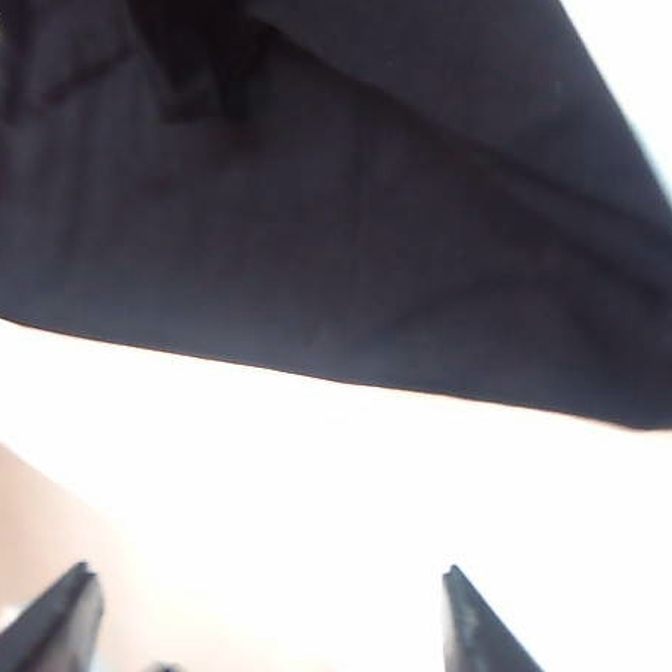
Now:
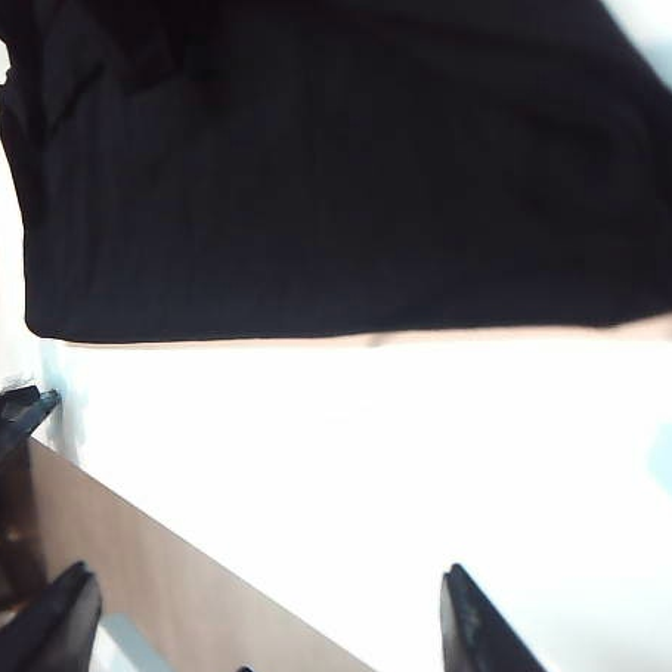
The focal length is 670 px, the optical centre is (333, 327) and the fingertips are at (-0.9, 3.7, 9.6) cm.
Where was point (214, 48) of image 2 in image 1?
[253, 89]
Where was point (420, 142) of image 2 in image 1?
[469, 238]
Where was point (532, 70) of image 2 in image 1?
[588, 214]
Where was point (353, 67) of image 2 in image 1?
[408, 154]
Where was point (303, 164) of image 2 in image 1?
[340, 223]
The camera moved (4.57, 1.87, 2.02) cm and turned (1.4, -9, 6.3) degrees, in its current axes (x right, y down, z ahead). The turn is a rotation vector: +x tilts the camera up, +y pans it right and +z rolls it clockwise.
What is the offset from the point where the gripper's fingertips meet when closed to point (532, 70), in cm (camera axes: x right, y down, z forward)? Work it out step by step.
Match in image 1: (588, 214)
Lens distortion: small
Corrected for the turn = (588, 214) rotated by (-1.4, 9, -6.3) degrees = (701, 188)
Shift in x = 701 − 532 = 169 px
Pixels from centre = 701 − 333 = 368 px
Depth = (focal length × move right − pixels from centre × move ahead) / shift = (670 × 4.57 − 368 × 2.02) / 169 = (3061.9 − 743.36) / 169 = 2318.54 / 169 = 13.7 cm
Right of the camera = (x − centre x) × depth / focal length = (532 − 333) × 13.7 / 670 = 4.1 cm
Down from the camera = (y − centre y) × depth / focal length = (70 − 327) × 13.7 / 670 = -5.3 cm
From the fingertips = (right, down, depth) − fingertips = (4.1, -5.3, 13.7) − (-0.9, 3.7, 9.6) = (5.0, -9.0, 4.1) cm
Between the fingers? no
